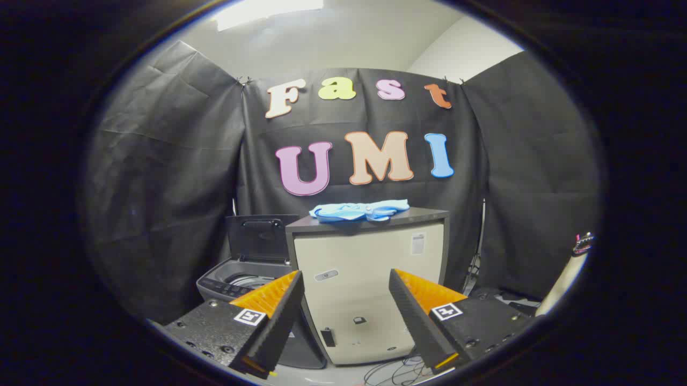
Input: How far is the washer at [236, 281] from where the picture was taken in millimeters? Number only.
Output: 513
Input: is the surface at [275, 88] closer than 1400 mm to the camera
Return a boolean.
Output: true
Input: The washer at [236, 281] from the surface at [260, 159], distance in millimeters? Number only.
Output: 717
